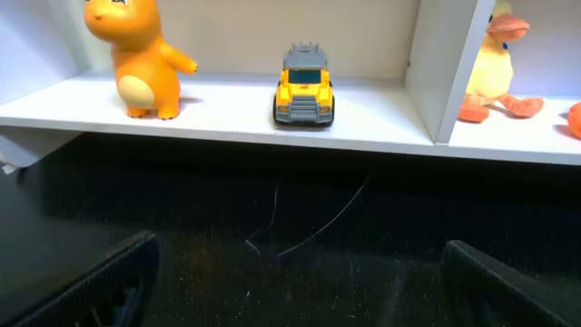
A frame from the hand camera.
Q: Would a person facing the camera see the yellow plush duck to the left of the yellow truck? Format: JSON
A: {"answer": "yes"}
Q: An instruction says 'move ___ from the orange toy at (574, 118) to reach the yellow truck' in the camera's view. Which word would make it wrong, left or right? Format: JSON
A: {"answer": "right"}
